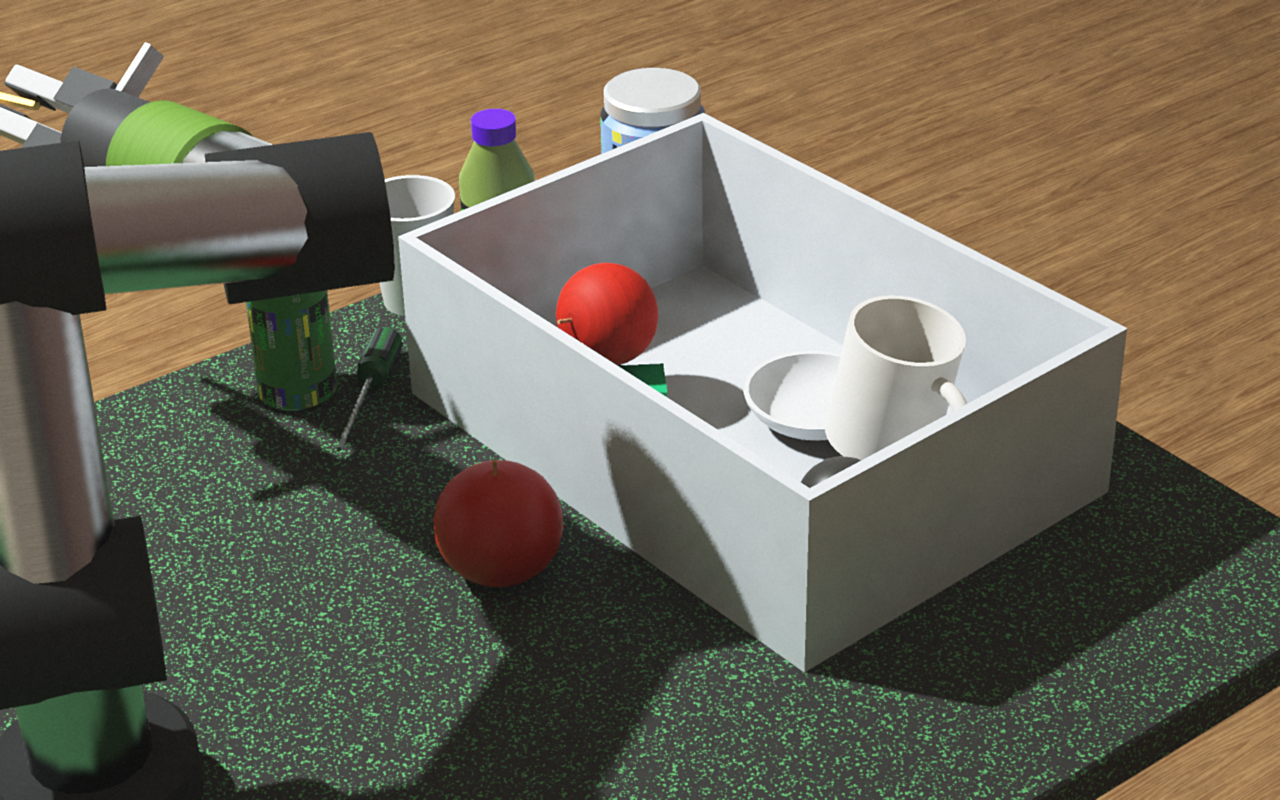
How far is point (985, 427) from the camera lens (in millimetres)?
1316

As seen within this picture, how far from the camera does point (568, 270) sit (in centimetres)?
158.2

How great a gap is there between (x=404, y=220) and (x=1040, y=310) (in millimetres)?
440

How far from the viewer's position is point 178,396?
5.071ft

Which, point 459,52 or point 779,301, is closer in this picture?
point 779,301

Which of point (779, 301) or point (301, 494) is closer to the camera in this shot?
point (301, 494)

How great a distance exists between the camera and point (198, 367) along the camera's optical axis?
1.575 m

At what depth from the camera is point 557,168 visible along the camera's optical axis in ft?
11.779

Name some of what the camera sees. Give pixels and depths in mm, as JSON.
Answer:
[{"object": "mug", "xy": [889, 386], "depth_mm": 1383}]

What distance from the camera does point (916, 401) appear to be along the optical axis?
138.9 centimetres

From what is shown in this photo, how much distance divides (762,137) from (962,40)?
49.8cm

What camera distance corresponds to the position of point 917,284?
149.3cm

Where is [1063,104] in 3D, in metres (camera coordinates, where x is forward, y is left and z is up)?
(3.742, -0.686, 0.479)

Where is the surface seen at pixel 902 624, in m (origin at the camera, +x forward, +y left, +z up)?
(1.334, -0.152, -0.130)

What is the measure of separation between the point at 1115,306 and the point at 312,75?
4.729 feet

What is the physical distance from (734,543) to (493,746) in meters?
0.178

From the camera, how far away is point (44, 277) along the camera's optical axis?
1078mm

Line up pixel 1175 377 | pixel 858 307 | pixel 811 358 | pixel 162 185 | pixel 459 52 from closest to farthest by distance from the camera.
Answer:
pixel 162 185
pixel 858 307
pixel 811 358
pixel 1175 377
pixel 459 52
